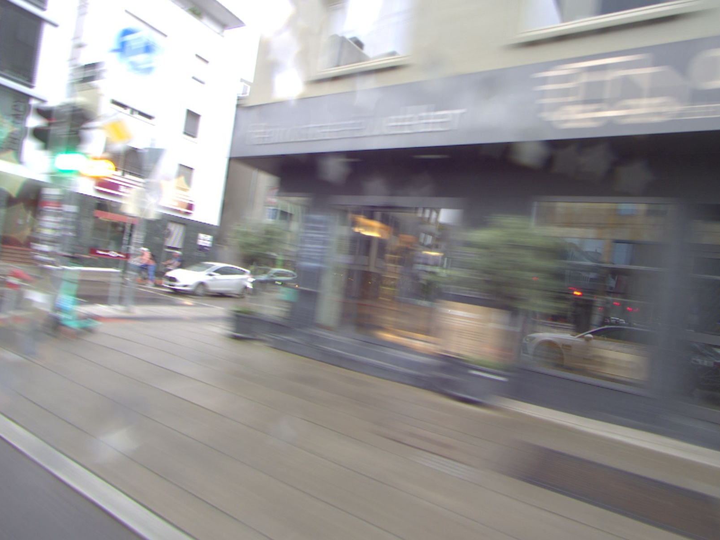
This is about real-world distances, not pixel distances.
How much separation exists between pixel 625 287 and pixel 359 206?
5.22 m

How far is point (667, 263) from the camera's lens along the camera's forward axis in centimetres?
527

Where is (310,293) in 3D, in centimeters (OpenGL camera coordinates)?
(-95, -43, -858)

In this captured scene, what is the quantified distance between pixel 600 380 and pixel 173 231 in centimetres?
2616

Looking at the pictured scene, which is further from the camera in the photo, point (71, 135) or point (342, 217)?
point (342, 217)

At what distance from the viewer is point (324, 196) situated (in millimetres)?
8637

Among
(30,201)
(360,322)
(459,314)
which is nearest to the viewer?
(459,314)

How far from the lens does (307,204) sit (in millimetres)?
8840

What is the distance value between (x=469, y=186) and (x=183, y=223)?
955 inches

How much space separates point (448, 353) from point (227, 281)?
1499cm

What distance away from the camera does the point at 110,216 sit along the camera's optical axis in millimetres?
24175

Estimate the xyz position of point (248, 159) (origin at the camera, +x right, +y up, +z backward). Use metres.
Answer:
(-2.26, 2.14, -9.15)

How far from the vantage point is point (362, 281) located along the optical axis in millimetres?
11278

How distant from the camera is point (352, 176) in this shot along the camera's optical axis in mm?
8257

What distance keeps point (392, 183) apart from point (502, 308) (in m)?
3.07

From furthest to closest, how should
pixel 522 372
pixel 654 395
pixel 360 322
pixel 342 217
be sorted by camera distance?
pixel 360 322 → pixel 342 217 → pixel 522 372 → pixel 654 395

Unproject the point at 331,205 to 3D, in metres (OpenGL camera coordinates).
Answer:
(-0.53, 1.17, -8.50)

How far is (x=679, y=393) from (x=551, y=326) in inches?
94.1

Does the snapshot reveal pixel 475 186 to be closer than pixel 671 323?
No

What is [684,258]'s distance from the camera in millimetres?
5176

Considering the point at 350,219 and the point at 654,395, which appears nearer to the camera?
the point at 654,395

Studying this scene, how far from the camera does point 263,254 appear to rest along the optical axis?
800 centimetres

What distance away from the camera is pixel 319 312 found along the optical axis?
27.6 feet
